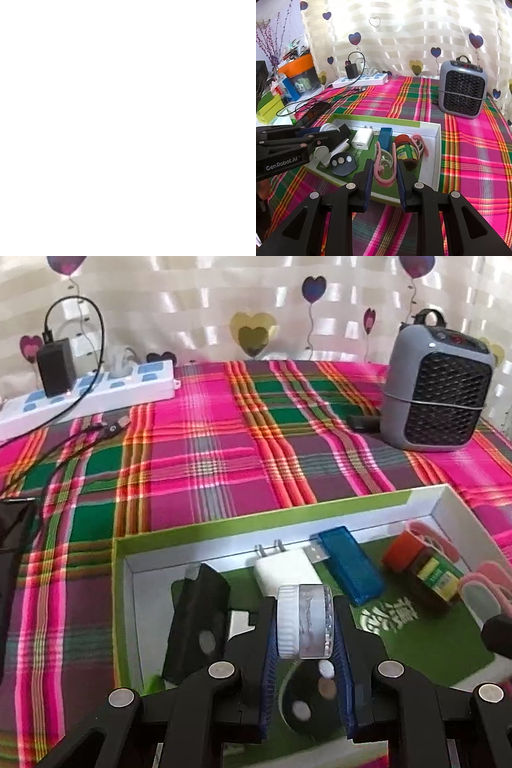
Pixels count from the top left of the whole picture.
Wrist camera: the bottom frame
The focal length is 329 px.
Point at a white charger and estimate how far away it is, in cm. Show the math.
Location: (283, 574)
Edge pixels: (254, 576), (308, 559)
Size in the image = √((308 − 254)² + (576 − 559)²) = 57 px
Actual size ≈ 3.3 cm
Depth = focal length × actual size ÷ size in the image = 329 × 3.3 ÷ 57 = 19.0 cm
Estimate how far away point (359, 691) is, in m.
0.071
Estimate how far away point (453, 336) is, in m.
0.246
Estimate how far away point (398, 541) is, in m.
0.204
